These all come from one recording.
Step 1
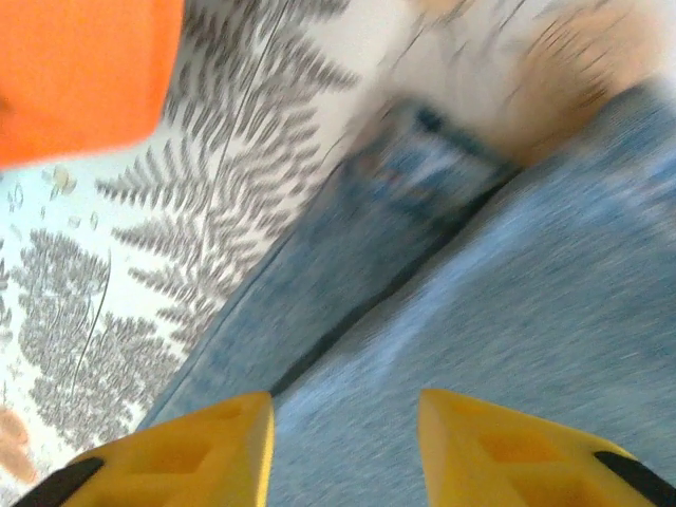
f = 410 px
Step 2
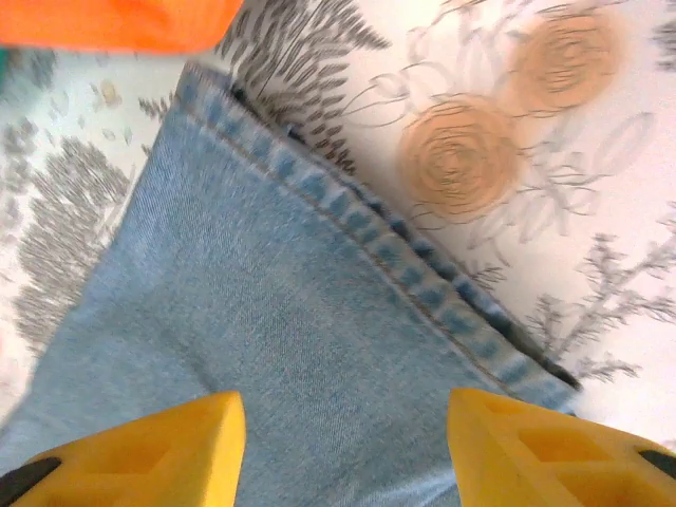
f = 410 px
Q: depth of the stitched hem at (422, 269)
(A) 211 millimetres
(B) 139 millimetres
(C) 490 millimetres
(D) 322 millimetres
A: (B) 139 millimetres
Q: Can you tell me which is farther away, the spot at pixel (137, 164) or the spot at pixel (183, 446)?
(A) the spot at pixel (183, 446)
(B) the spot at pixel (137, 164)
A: (B) the spot at pixel (137, 164)
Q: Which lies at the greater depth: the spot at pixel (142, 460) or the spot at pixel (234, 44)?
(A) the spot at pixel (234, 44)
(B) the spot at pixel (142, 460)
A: (A) the spot at pixel (234, 44)
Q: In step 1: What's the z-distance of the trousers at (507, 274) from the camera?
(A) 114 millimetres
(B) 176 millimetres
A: (A) 114 millimetres
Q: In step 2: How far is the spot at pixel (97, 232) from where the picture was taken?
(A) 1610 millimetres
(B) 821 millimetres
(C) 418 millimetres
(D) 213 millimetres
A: (D) 213 millimetres
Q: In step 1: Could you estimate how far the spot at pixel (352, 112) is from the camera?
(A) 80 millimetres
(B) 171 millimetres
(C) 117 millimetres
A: (C) 117 millimetres
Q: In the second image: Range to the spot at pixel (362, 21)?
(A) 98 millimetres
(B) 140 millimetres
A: (B) 140 millimetres
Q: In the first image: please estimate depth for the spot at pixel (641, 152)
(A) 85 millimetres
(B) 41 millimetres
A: (A) 85 millimetres
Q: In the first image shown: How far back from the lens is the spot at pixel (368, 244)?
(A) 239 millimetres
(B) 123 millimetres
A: (B) 123 millimetres
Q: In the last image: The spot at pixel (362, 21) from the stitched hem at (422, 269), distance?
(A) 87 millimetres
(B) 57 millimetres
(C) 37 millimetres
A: (A) 87 millimetres
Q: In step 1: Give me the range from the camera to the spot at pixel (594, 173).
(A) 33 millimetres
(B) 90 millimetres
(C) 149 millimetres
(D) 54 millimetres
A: (B) 90 millimetres
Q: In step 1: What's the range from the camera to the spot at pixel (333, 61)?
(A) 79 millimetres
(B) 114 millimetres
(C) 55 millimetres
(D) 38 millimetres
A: (B) 114 millimetres
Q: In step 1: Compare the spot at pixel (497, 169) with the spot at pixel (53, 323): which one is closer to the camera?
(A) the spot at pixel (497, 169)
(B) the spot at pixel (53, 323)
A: (A) the spot at pixel (497, 169)
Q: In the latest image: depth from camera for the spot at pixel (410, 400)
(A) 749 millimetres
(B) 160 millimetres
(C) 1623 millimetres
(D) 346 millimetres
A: (B) 160 millimetres
